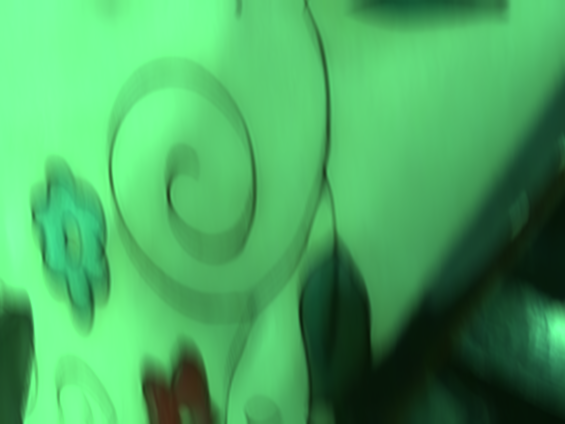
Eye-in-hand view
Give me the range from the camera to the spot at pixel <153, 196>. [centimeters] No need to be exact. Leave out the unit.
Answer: 16
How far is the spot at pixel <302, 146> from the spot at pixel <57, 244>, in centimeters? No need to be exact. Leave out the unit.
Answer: 8
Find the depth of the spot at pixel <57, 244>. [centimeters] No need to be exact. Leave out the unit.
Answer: 18
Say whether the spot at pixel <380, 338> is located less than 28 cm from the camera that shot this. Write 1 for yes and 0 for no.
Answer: 1
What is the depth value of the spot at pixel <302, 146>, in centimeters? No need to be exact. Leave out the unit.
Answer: 13
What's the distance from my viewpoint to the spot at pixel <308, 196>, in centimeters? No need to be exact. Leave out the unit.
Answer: 13
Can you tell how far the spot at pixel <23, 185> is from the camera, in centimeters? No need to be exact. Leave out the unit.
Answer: 19
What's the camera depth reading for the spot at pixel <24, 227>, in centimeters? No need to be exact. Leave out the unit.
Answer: 19
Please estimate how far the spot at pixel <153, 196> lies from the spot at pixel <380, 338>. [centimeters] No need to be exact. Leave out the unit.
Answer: 6
